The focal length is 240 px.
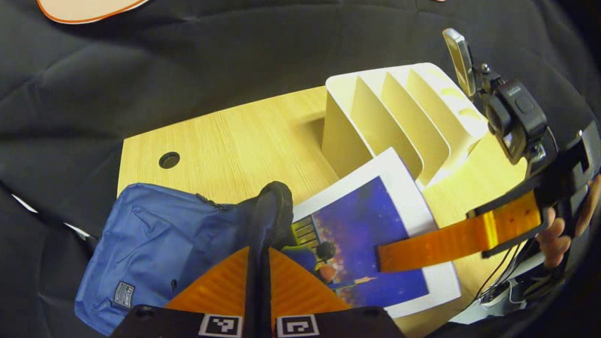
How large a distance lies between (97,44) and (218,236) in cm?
48.6

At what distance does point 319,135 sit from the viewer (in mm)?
615

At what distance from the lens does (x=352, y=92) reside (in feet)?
1.642

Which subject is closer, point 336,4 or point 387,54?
point 336,4

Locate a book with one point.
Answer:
[372,230]

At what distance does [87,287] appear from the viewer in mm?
199

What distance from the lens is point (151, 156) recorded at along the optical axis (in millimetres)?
539

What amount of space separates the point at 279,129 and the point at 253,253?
0.517 metres

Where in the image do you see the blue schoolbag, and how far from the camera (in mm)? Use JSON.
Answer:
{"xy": [156, 253], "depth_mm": 287}

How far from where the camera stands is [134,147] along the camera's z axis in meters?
0.553

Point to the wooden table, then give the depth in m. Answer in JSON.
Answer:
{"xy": [238, 141], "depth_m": 0.586}

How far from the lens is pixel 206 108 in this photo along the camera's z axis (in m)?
0.599

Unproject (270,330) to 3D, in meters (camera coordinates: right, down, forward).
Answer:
(-0.007, 0.068, 0.069)

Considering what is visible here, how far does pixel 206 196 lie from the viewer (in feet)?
1.598

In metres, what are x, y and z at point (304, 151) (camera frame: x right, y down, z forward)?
(0.010, -0.048, 0.579)

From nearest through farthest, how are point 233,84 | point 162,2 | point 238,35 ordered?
1. point 162,2
2. point 238,35
3. point 233,84

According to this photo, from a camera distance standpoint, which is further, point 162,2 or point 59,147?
point 59,147

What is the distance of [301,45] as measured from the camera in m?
0.524

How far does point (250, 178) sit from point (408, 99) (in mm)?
414

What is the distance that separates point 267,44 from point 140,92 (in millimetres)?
336
